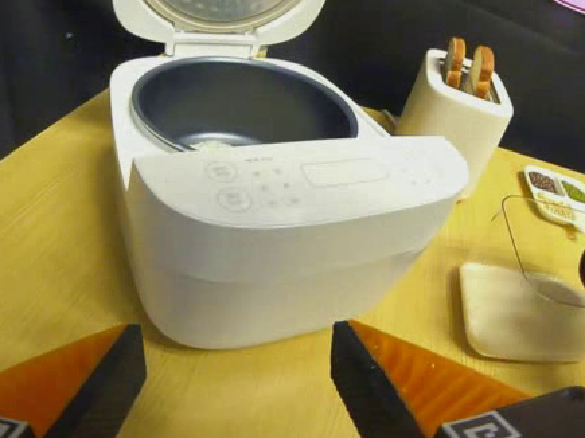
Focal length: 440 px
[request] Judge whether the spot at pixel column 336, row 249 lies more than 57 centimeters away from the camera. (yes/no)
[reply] no
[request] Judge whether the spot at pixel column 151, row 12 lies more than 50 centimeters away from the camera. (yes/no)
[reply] no
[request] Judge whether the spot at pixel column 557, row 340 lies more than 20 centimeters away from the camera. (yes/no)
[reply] yes
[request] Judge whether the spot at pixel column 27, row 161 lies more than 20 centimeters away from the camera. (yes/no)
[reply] yes
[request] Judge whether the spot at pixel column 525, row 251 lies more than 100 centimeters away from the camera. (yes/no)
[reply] no
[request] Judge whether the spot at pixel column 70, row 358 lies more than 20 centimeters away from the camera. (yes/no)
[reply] no
